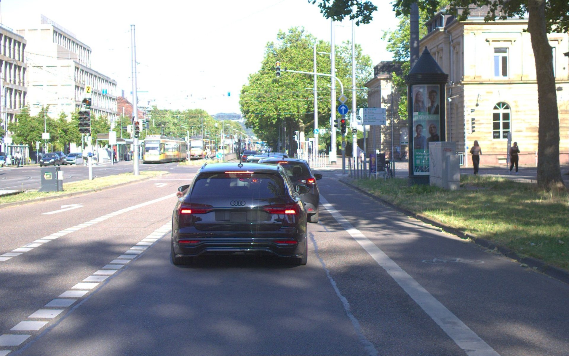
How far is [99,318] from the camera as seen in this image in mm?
9532

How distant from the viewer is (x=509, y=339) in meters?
8.51

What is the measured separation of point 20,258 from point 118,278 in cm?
275

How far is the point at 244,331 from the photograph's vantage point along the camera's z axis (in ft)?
29.6

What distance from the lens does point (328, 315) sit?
10016 millimetres

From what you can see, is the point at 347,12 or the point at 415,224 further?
the point at 347,12

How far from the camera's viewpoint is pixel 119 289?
38.1 feet

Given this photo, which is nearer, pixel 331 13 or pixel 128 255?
pixel 128 255

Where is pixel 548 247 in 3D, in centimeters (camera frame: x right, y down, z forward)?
(397, 109, 1519)

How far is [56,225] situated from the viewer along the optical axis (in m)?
21.3

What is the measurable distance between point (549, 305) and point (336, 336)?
2890 millimetres

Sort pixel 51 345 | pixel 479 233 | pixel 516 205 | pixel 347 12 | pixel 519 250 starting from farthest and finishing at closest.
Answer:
pixel 347 12 > pixel 516 205 > pixel 479 233 > pixel 519 250 > pixel 51 345

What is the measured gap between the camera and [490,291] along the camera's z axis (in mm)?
11545

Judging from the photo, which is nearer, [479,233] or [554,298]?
[554,298]

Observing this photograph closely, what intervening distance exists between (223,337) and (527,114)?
66227mm

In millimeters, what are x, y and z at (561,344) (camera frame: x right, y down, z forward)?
(2299, 1396, 8374)

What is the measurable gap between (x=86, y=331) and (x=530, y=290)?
17.5ft

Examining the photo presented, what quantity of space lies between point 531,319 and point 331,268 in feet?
15.7

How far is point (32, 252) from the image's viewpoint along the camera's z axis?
1572cm

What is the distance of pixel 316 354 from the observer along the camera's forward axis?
314 inches

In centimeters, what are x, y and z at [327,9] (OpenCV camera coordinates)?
(142, -511, 3169)

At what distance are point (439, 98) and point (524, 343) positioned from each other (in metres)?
30.5

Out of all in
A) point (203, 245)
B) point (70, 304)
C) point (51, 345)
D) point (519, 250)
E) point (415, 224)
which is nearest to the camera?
point (51, 345)
